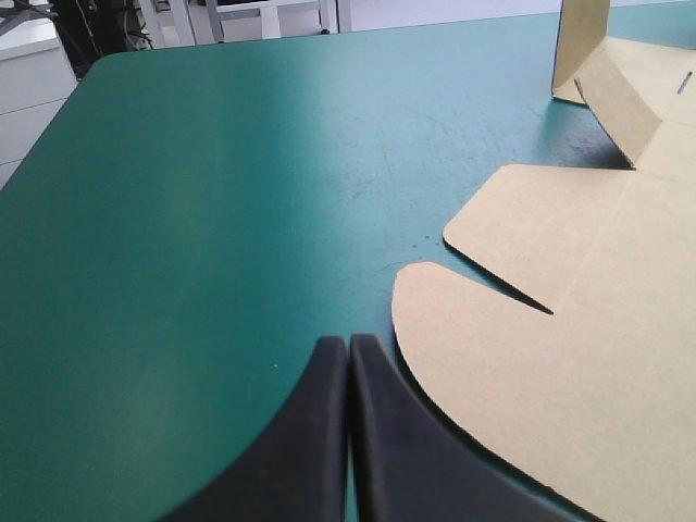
Is the camera closer to the spot at pixel x=472, y=504 than to the teal-green tabletop at pixel x=197, y=218? Answer yes or no.
yes

between the spot at pixel x=21, y=125 and the spot at pixel x=245, y=384 which is further from camera
the spot at pixel x=21, y=125

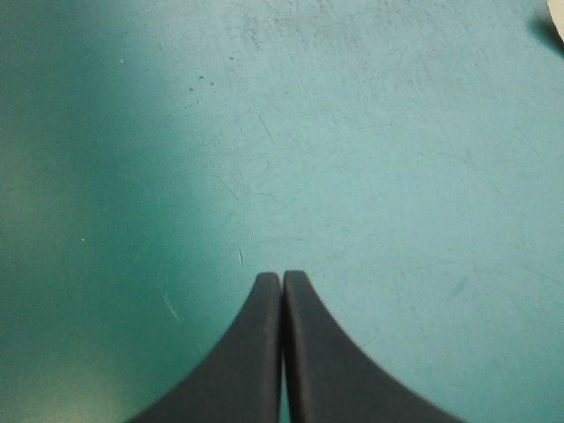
Is the camera closer to the spot at pixel x=274, y=324 than to the spot at pixel x=439, y=246? Answer yes or no.
yes

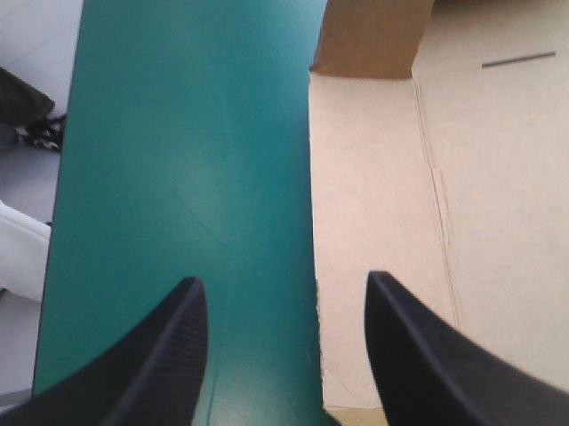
Is the camera closer to the box at pixel x=445, y=177 than to the spot at pixel x=544, y=391? Answer yes or no.
no

